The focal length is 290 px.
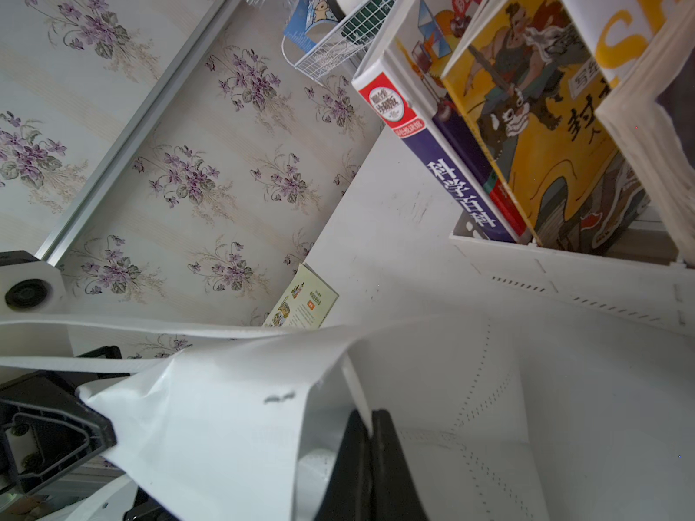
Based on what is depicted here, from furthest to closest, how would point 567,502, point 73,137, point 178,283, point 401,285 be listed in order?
point 178,283, point 73,137, point 401,285, point 567,502

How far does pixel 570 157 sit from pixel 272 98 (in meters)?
0.619

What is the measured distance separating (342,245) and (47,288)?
0.441m

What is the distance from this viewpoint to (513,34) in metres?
0.138

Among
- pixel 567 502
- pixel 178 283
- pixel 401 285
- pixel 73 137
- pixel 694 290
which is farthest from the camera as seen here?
pixel 178 283

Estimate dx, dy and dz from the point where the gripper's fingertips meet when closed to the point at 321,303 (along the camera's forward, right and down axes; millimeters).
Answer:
(463, -54, 26)

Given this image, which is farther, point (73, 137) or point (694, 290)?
point (73, 137)

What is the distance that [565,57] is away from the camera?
0.152m

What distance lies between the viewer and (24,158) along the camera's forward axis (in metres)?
0.504

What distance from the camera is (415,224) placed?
469mm

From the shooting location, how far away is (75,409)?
186mm

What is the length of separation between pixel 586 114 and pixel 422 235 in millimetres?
275

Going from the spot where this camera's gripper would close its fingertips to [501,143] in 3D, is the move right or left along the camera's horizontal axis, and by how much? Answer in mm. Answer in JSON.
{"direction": "right", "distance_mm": 83}

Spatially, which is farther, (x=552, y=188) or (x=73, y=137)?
(x=73, y=137)

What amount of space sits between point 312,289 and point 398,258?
21.7 cm

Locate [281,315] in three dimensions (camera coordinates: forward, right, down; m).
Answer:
(0.643, -0.140, 0.112)

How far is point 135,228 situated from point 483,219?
0.633 metres

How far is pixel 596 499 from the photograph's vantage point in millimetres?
192

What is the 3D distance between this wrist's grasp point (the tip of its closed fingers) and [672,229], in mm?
178

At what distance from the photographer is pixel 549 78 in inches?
6.11

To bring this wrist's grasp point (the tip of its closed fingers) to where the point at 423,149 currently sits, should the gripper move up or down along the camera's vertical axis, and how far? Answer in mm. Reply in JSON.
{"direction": "up", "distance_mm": 122}

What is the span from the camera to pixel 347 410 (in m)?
0.089

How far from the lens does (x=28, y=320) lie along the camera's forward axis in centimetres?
20.3

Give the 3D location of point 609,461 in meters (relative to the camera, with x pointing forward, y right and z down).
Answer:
(0.196, 0.186, 0.133)

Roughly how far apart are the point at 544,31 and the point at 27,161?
71.8 centimetres

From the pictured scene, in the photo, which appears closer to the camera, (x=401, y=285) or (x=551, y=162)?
(x=551, y=162)

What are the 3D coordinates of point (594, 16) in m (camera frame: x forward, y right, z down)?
(0.103, 0.093, -0.085)
